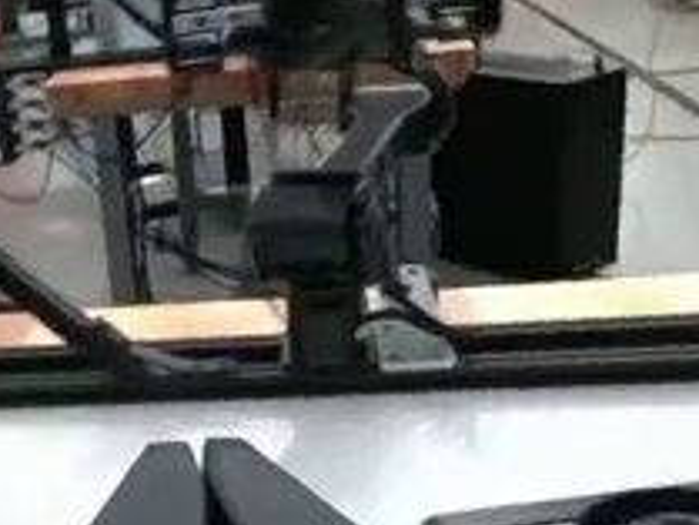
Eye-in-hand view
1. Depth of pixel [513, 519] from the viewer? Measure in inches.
12.9 in or so.
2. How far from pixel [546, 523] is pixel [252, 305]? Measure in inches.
25.3 in or so.
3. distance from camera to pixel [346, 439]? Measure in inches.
28.9 in.
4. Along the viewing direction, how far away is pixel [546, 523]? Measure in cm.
Estimated at 32.7 cm.
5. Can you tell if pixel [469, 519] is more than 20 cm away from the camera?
yes
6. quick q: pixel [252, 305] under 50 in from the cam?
yes
